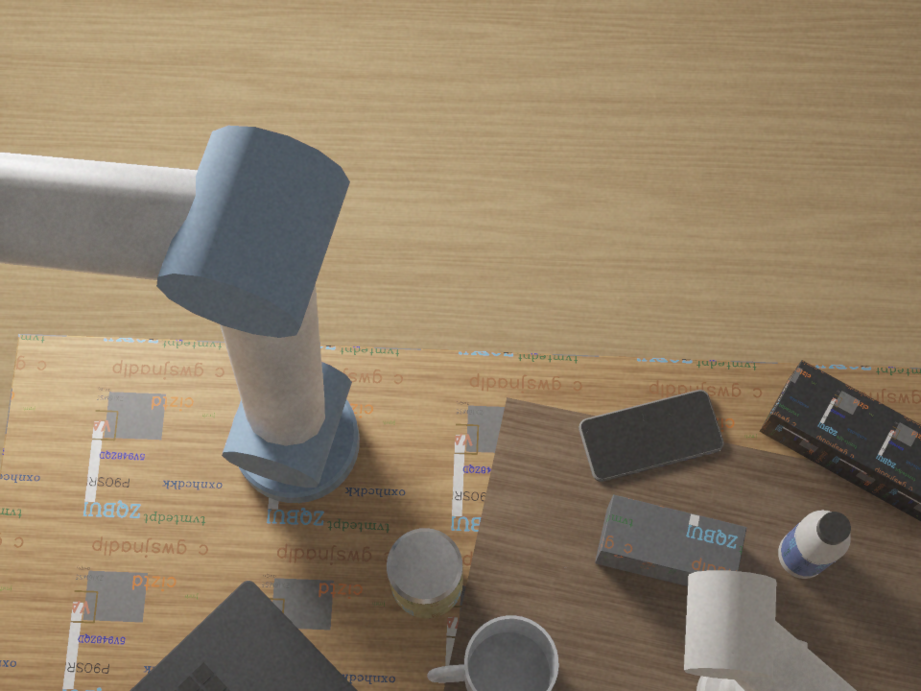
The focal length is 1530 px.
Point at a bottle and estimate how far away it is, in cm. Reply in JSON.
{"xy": [814, 543], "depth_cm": 148.0}
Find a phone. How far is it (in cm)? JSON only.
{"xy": [650, 436], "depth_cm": 162.8}
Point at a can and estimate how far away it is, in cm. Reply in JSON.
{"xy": [425, 573], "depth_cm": 148.4}
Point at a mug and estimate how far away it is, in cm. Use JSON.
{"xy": [506, 658], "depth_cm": 156.1}
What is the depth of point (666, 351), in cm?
239.1
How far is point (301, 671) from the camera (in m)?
1.55
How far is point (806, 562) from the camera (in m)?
1.52
